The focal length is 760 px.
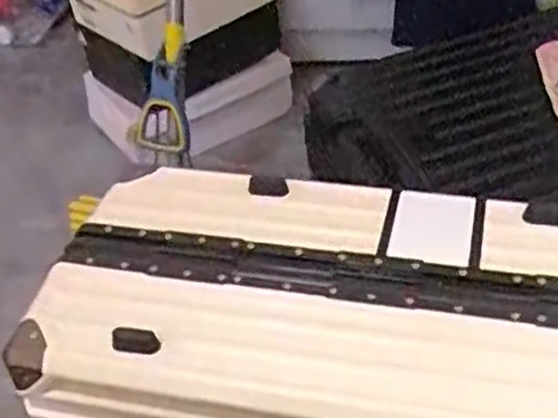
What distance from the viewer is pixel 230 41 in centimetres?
142.1

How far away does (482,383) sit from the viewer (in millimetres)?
568

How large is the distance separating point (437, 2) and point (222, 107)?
18.27 inches

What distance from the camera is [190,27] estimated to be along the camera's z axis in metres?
1.292

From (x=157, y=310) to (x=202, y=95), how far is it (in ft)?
2.800

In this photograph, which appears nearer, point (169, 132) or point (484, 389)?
point (484, 389)

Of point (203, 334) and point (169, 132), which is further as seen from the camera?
point (169, 132)

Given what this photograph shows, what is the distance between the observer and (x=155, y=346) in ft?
2.054

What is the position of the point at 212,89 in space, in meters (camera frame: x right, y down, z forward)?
(-0.125, -0.224, 1.446)

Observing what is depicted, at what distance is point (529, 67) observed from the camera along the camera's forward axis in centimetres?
105.5

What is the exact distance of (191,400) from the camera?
0.605 metres

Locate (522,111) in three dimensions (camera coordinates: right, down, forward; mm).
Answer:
(331, -132, 1026)

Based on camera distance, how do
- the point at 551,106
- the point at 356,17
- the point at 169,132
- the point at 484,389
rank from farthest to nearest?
the point at 356,17, the point at 169,132, the point at 551,106, the point at 484,389

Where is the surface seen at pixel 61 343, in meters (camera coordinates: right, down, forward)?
(-0.180, 0.112, 0.637)

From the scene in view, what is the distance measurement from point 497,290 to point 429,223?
95 millimetres

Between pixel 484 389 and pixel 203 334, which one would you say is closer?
pixel 484 389

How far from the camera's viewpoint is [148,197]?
2.507 feet

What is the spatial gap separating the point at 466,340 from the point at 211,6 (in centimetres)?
89.3

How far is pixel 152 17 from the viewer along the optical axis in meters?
1.227

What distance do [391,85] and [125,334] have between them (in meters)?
0.633

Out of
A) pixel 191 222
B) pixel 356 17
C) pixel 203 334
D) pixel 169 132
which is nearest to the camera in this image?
pixel 203 334

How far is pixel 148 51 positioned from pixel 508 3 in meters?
0.711

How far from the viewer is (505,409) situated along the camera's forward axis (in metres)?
0.555
